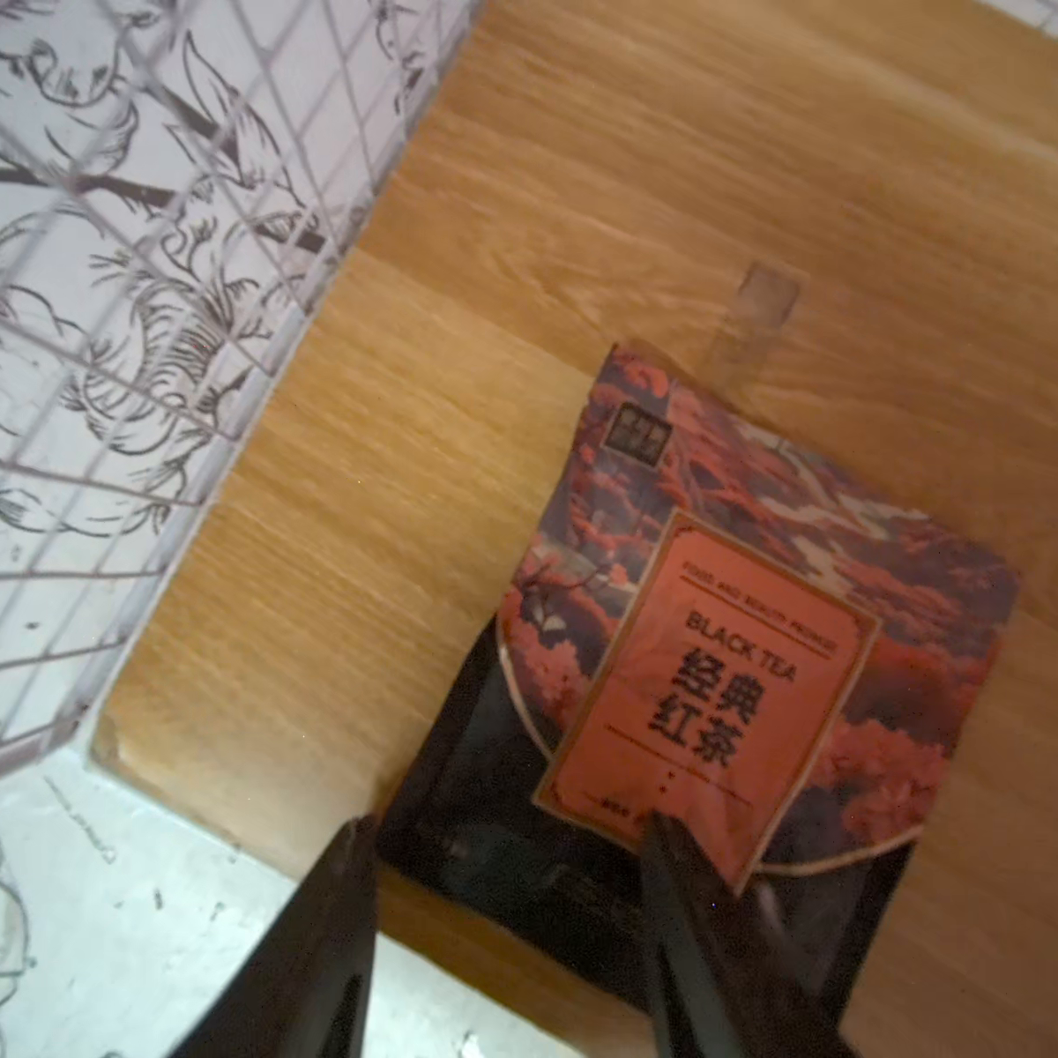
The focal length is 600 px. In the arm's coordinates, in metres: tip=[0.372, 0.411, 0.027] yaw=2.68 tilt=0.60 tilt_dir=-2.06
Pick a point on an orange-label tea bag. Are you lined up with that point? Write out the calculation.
Orange-label tea bag: at (730, 670)
Where the gripper would land if lowered vertically: (516, 859)
Offset right in the picture ≈ 0.034 m
Offset up in the picture ≈ 0.028 m
Picture right, in the arm's axes = (cos(yaw), sin(yaw)) = (cos(2.68), sin(2.68)) = (-0.895, 0.445)
Picture up, in the arm's axes = (-sin(yaw), cos(yaw)) = (-0.445, -0.895)
Move = offset right × picture right + offset up × picture up = 0.034 × (-0.895, 0.445) + 0.028 × (-0.445, -0.895) = (-0.043, -0.010) m
Target = tip + move = (0.372, 0.411) + (-0.043, -0.010) = (0.329, 0.401) m
Distance to move = √((-0.043)² + (-0.010)²) = 0.044 m
Lined up (within 0.02 m)? 0.044 ≥ 0.02, so no
